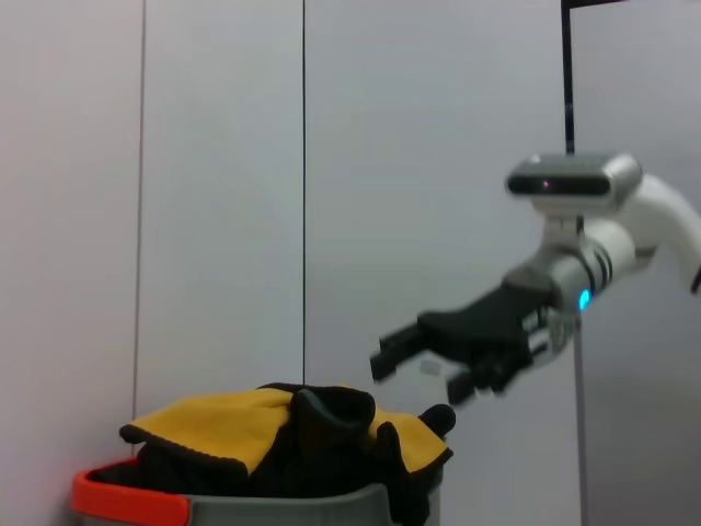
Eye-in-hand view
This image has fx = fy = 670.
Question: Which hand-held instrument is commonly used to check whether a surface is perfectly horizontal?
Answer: A spirit level

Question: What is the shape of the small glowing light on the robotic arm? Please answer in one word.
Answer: Oval

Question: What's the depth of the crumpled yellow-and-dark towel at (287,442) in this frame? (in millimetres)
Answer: 573 millimetres

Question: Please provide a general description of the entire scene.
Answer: A white robotic arm with a dark gripper and a camera-like device mounted on it extends from the right. Below and to the left of the gripper, crumpled yellow and black fabric is piled in a grey container with an orange-red section on its rim. Pale, flat panels separated by vertical seams form the background.

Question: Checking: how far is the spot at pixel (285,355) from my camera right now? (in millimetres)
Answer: 940 millimetres

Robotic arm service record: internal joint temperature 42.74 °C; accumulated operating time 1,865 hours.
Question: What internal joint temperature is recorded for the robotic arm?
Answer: 42.74 °C

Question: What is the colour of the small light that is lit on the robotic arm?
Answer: Bright blue

